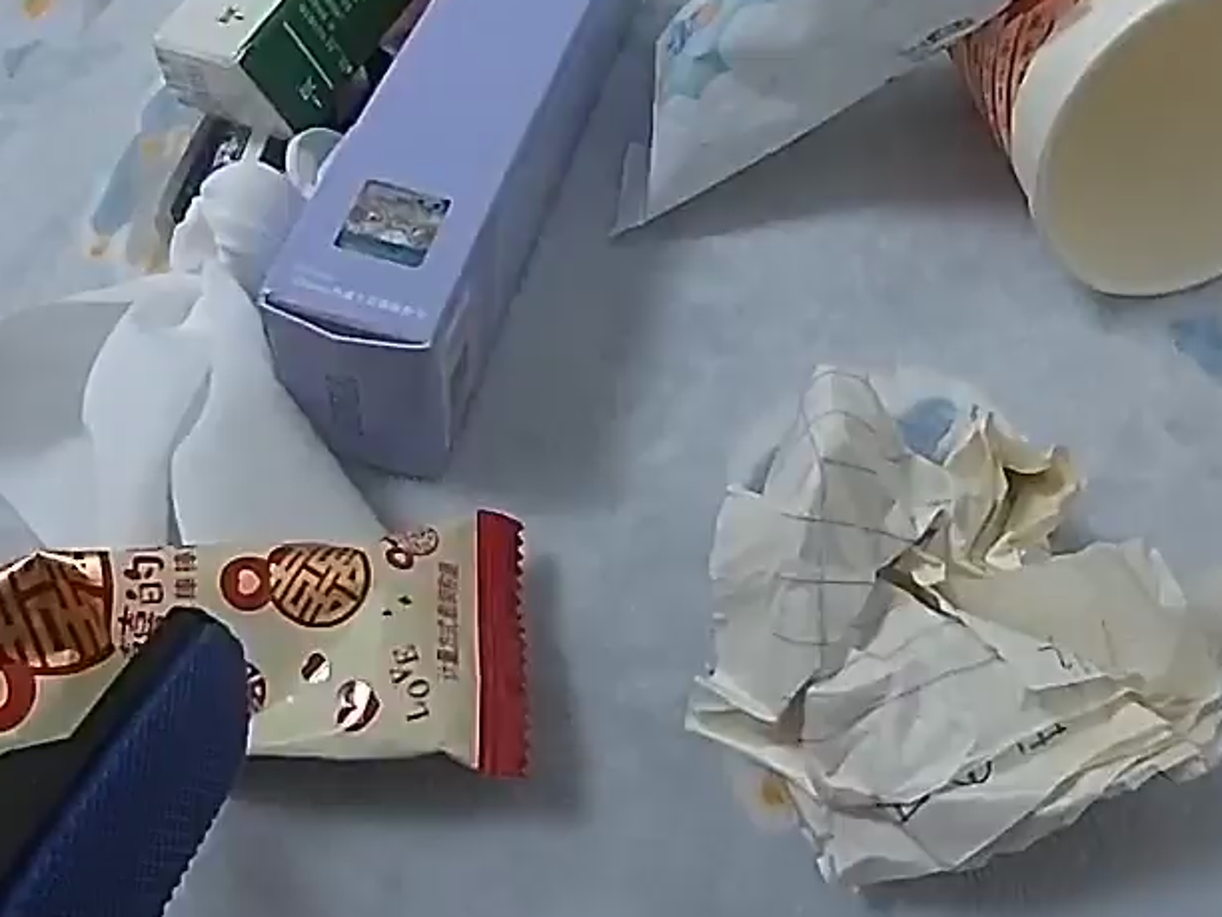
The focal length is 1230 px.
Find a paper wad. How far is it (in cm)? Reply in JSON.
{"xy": [949, 684], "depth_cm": 15.5}
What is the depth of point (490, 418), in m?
0.23
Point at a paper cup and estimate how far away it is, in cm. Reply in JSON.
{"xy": [1171, 90], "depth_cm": 20.7}
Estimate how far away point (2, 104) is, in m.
0.32
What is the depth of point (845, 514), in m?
0.16
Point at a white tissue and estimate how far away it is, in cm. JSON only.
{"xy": [128, 414], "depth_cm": 20.5}
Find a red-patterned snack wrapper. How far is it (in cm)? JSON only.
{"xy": [384, 658], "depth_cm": 17.4}
